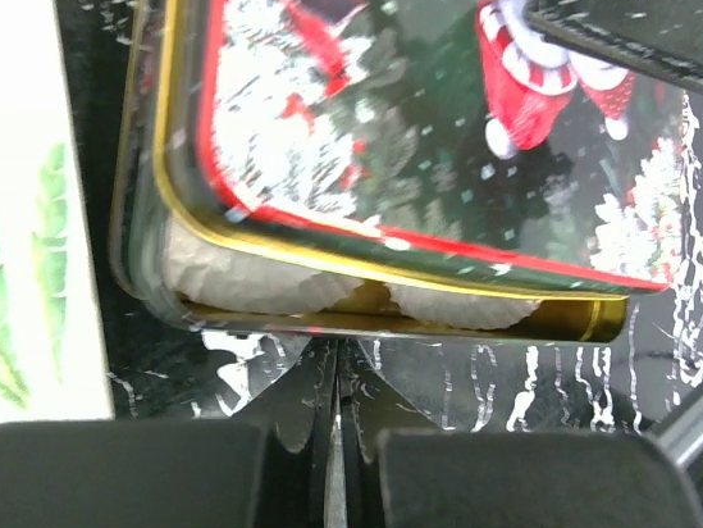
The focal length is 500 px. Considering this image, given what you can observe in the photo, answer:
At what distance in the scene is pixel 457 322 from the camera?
0.494 feet

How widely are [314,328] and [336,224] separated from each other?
1.44 inches

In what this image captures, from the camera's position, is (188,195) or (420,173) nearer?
(188,195)

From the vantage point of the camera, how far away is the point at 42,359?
125 mm

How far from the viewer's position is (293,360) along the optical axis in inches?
4.55

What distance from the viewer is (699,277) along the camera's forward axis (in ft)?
1.09

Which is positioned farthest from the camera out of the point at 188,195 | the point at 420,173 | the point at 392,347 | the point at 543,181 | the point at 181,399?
the point at 392,347

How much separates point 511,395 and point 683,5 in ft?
0.57

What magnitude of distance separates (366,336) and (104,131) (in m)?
0.09

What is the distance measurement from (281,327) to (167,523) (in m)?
0.08

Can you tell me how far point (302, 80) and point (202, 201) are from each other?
2.8cm

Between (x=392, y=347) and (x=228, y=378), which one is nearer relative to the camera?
(x=228, y=378)

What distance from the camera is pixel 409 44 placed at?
10.6cm

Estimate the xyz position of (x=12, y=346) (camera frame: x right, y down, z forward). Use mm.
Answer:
(-84, 21, 121)

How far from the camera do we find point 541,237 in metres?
0.13

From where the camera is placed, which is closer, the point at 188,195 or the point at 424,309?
the point at 188,195

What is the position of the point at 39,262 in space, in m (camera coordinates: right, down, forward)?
(-0.077, 0.000, 0.121)

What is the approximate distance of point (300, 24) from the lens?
0.295 ft

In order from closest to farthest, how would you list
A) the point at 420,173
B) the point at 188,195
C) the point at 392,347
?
the point at 188,195, the point at 420,173, the point at 392,347

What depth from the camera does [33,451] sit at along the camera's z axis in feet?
0.11

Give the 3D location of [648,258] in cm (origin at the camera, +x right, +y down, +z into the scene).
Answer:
(9.3, -0.2, 15.6)

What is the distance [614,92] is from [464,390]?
0.425ft

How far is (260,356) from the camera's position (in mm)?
163
